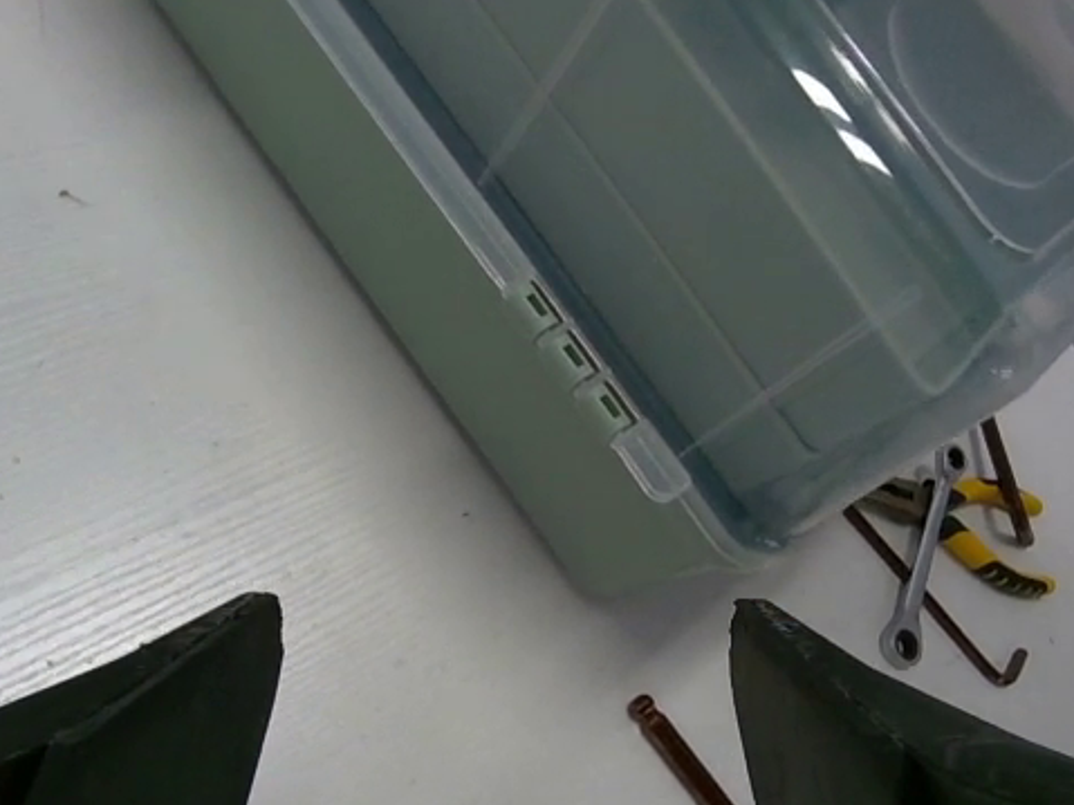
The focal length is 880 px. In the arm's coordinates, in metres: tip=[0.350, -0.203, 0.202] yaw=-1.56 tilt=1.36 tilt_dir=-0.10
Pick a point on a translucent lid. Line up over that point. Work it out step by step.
Translucent lid: pixel (815, 207)
Spot straight below the gripper: (275, 777)
Offset right in the picture: about 0.080 m
Offset up in the picture: about 0.119 m
Picture right, in the arm's axes = (cos(yaw), sin(yaw)) = (cos(-1.56), sin(-1.56)) = (0.011, -1.000)
Picture up, in the arm's axes = (-sin(yaw), cos(yaw)) = (1.000, 0.011)
Move = offset right * picture right + offset up * picture up = 0.080 * (0.011, -1.000) + 0.119 * (1.000, 0.011) = (0.120, -0.079) m
Goal = tip + move = (0.350, -0.203) + (0.120, -0.079) = (0.470, -0.282) m
Distance to move = sqrt(0.120^2 + (-0.079)^2) = 0.144 m
Lined up already (within 0.02 m)? 0.144 >= 0.02, so no
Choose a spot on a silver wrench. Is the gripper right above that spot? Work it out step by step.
Silver wrench: pixel (900, 642)
Spot straight below the gripper: (275, 777)
Offset right in the picture: about 0.311 m
Offset up in the picture: about 0.091 m
Picture right, in the arm's axes = (cos(yaw), sin(yaw)) = (cos(-1.56), sin(-1.56)) = (0.011, -1.000)
Picture up, in the arm's axes = (-sin(yaw), cos(yaw)) = (1.000, 0.011)
Move = offset right * picture right + offset up * picture up = 0.311 * (0.011, -1.000) + 0.091 * (1.000, 0.011) = (0.094, -0.310) m
Goal = tip + move = (0.350, -0.203) + (0.094, -0.310) = (0.444, -0.513) m
Distance to move = sqrt(0.094^2 + (-0.310)^2) = 0.324 m
Lined up (within 0.02 m)? 0.324 >= 0.02, so no
